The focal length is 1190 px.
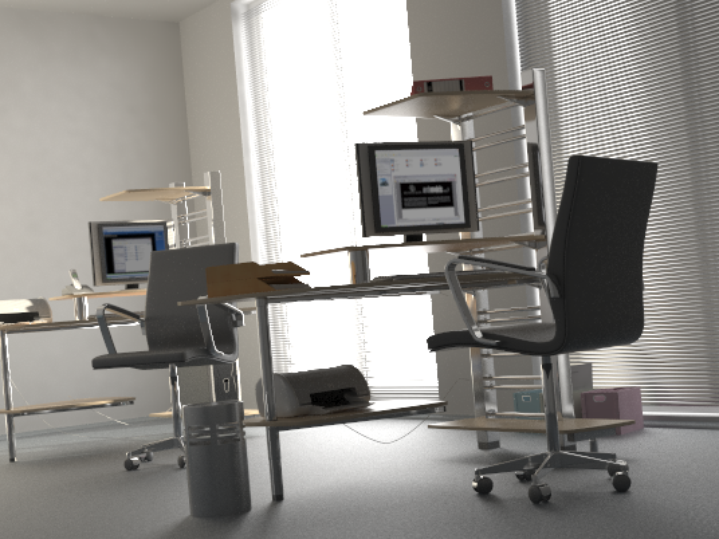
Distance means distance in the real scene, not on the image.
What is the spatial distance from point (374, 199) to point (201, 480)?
1.39m

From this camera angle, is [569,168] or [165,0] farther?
[165,0]

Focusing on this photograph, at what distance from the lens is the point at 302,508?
392 centimetres

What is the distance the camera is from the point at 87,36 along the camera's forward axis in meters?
8.76

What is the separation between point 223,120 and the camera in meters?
8.71

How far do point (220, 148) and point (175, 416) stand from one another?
3455mm

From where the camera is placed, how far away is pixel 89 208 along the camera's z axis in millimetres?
8655

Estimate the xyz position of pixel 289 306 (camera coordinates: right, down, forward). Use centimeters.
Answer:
(-48, 26, 819)

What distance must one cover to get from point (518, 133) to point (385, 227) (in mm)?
1742

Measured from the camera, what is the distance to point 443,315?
6.72m

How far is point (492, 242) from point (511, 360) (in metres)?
1.68

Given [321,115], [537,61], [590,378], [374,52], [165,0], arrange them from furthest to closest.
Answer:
1. [165,0]
2. [321,115]
3. [374,52]
4. [537,61]
5. [590,378]

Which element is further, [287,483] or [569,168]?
[287,483]

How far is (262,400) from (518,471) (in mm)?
954

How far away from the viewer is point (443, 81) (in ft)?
15.7

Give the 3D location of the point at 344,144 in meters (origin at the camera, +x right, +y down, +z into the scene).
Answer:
(-0.10, -0.81, 7.74)

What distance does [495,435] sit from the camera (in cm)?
517

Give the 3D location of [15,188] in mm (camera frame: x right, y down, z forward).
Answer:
(-2391, -562, 8357)

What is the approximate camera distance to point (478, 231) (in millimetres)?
4911

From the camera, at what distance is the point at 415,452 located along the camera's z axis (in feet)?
17.3

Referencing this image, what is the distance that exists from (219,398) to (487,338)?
327cm

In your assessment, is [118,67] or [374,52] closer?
[374,52]

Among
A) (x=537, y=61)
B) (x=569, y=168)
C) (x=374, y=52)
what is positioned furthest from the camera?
(x=374, y=52)
